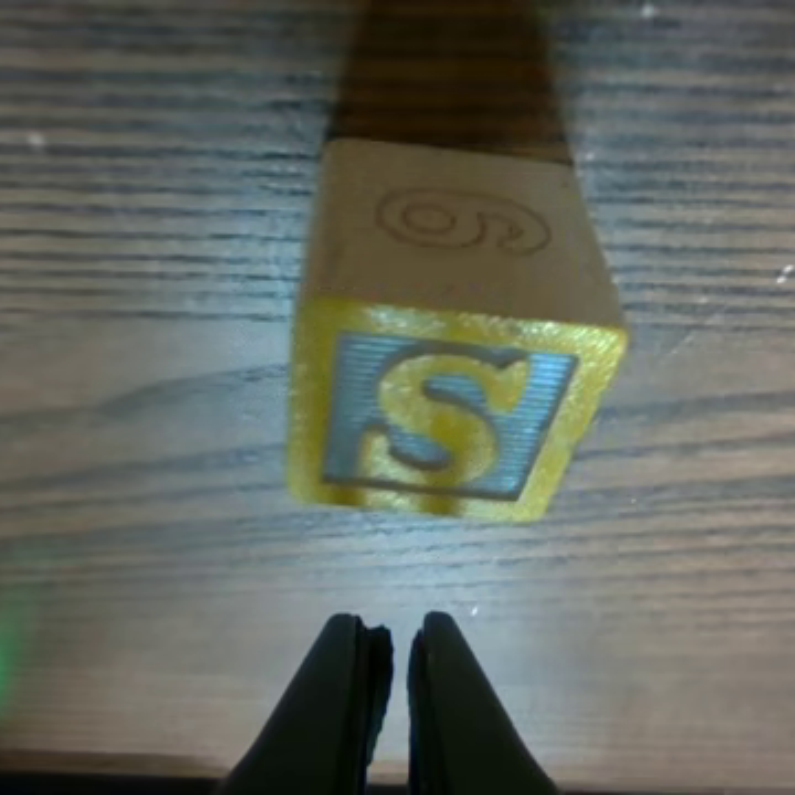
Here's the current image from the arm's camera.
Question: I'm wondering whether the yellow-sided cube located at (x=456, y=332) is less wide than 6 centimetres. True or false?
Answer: true

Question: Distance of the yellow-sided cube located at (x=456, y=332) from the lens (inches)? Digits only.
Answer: 2.6

